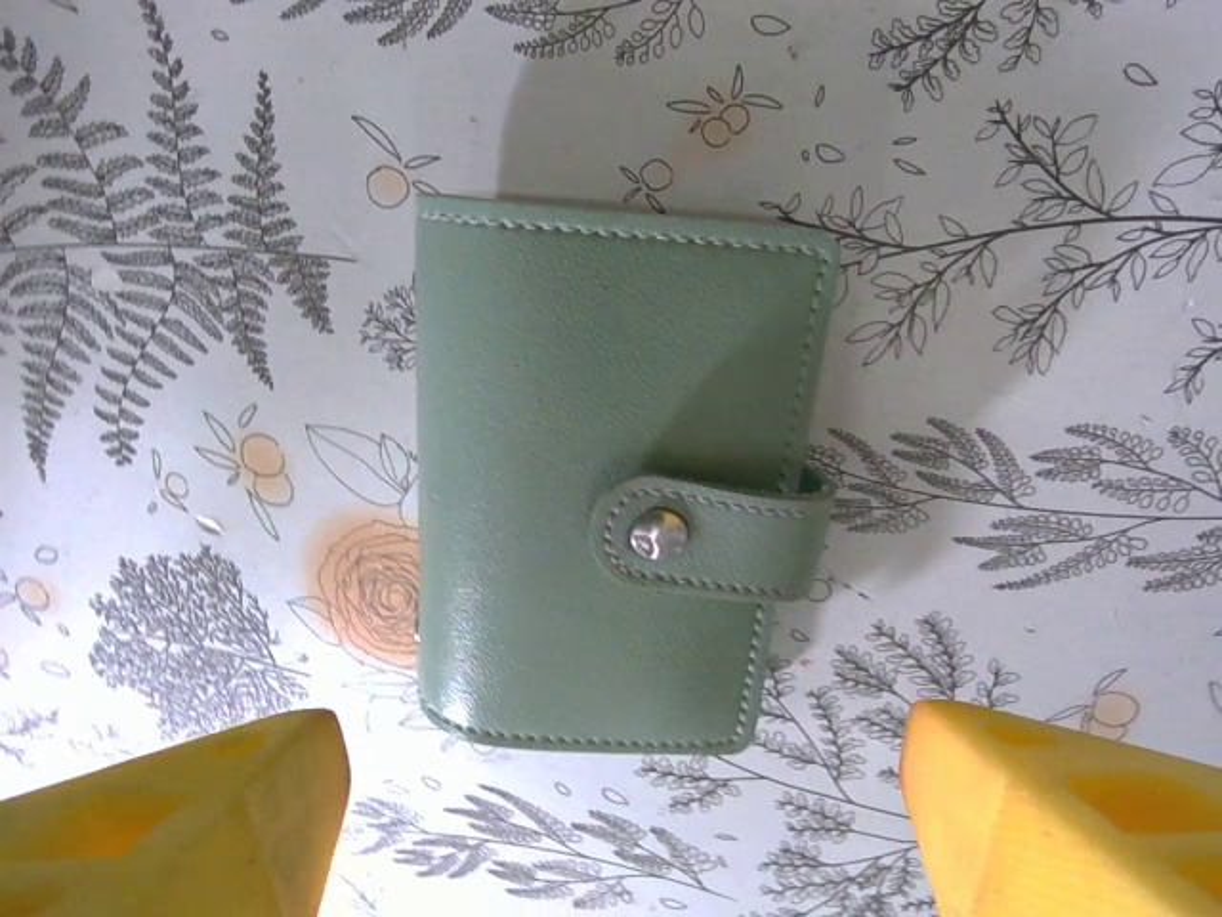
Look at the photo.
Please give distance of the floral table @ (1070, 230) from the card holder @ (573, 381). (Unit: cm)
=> roughly 9.1 cm
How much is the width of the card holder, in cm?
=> roughly 7.6 cm
